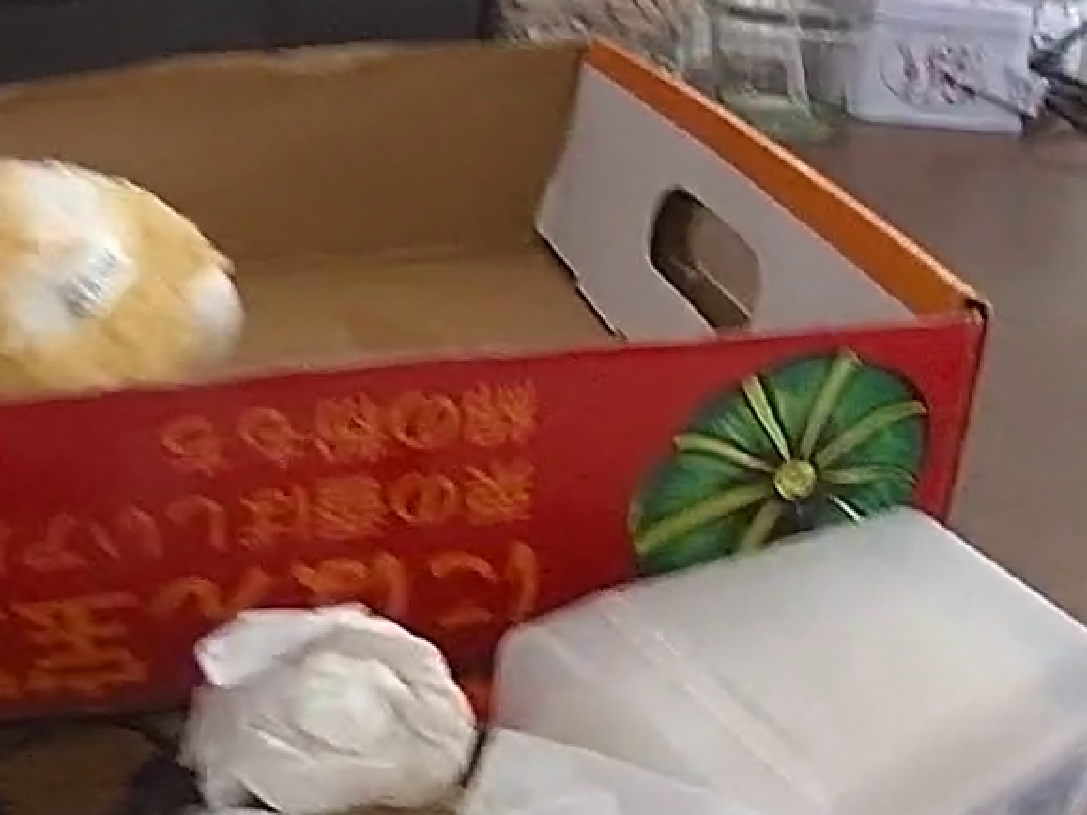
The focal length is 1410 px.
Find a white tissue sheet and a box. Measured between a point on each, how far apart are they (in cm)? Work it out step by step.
White tissue sheet: at (325, 712), depth ≈ 20.2 cm
Box: at (534, 288), depth ≈ 42.4 cm
Difference across the image ≈ 12.5 cm
Depth difference = 42.4 - 20.2 = 22.2 cm
Straight-line distance = √(difference across the image² + depth difference²) = √(12.5² + 22.2²) = 25.5 cm
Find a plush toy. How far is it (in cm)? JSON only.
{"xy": [23, 271], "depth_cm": 20.9}
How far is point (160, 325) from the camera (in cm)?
22.0
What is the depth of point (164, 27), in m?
0.579
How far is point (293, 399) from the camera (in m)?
0.216
